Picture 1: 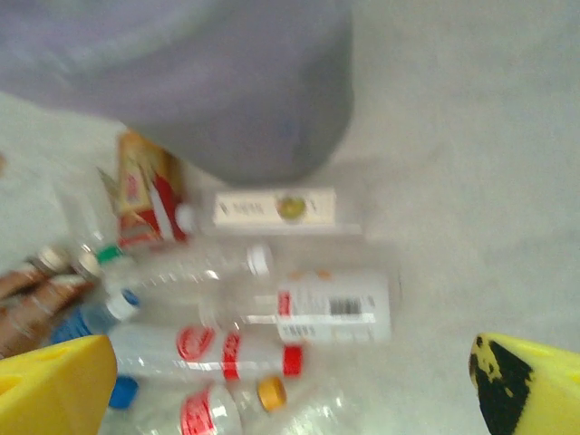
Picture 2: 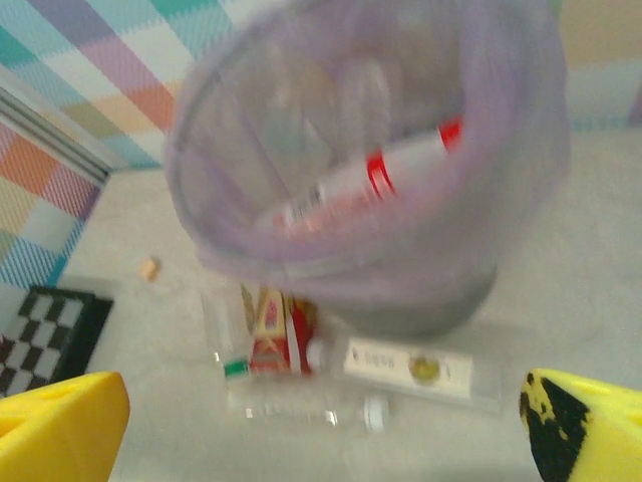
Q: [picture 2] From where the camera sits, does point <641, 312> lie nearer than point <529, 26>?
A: no
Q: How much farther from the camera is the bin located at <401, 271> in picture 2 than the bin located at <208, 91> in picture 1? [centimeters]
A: 3.6 centimeters
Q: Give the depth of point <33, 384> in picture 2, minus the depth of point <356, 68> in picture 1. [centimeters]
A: 16.5 centimeters
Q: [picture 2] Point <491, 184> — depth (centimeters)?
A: 20.1 centimeters
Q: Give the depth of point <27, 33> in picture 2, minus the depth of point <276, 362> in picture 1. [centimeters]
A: 21.2 centimeters
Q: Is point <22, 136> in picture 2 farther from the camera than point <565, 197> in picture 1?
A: yes
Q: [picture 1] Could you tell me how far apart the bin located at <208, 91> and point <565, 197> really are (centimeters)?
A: 36.1 centimeters
